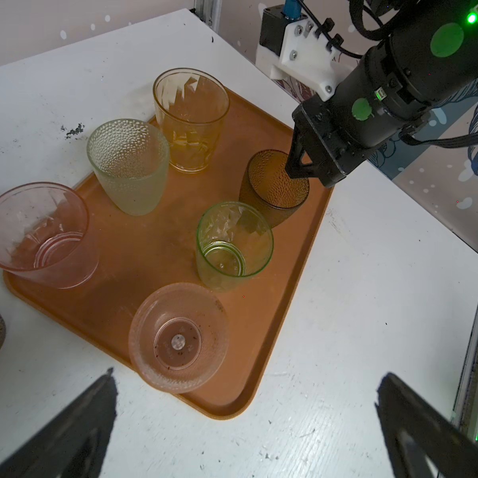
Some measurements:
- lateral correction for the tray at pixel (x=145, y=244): left
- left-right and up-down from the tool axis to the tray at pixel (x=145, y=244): 11.1 centimeters to the left / 6.0 centimeters down
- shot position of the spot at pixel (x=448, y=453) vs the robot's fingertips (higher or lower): lower
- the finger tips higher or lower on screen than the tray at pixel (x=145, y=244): lower
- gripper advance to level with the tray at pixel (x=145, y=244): 20.6 centimeters
